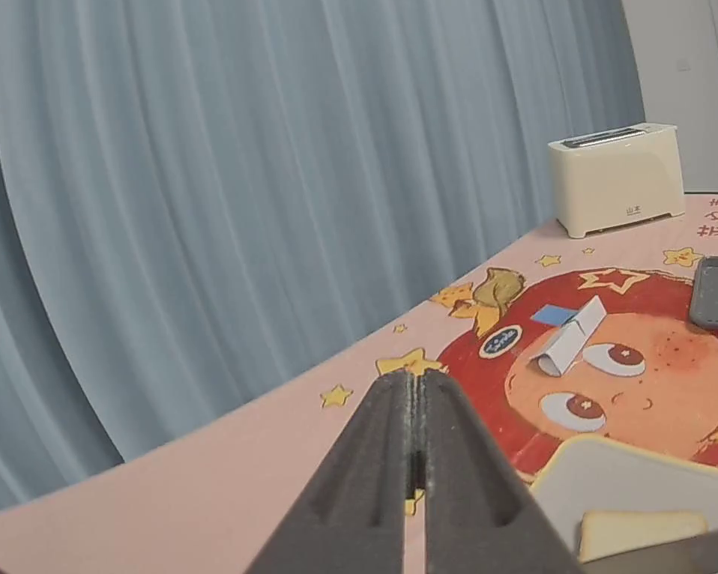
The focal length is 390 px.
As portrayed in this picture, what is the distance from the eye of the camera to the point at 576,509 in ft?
0.783

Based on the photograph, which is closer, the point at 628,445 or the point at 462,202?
the point at 628,445

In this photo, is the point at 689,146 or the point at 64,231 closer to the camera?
the point at 64,231

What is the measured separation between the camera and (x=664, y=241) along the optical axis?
50.0 cm

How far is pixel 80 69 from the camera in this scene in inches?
24.67

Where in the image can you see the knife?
(702, 551)

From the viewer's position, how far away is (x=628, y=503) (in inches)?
8.84

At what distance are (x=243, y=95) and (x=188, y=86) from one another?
0.501 feet

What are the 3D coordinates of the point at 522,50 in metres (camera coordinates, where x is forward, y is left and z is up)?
(1.289, -0.664, 0.933)

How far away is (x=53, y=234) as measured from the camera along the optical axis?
678 millimetres

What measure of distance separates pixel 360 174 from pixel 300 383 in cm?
68.7

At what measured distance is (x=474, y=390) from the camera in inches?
15.40

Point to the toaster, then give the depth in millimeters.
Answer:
(616, 177), 552 millimeters

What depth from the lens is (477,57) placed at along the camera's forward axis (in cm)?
117.2

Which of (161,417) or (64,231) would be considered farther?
(161,417)

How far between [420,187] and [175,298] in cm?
74.9

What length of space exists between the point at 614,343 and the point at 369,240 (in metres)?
0.795

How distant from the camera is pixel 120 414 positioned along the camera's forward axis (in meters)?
0.808

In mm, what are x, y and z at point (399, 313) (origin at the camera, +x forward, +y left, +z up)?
(1206, -123, -83)
